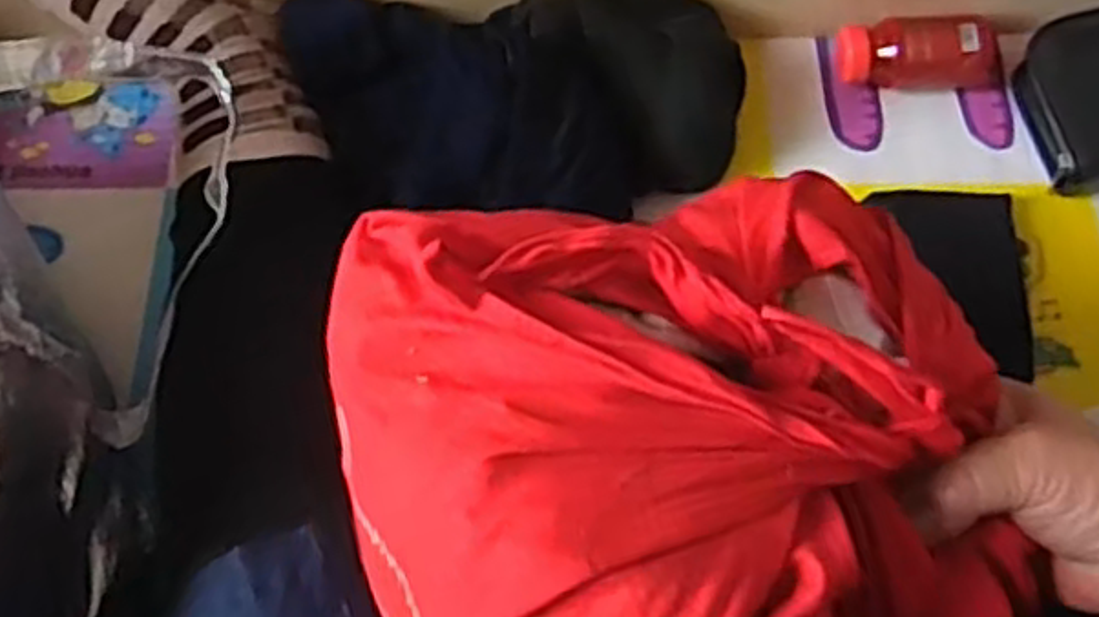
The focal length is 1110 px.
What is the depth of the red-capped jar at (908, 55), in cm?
73.2
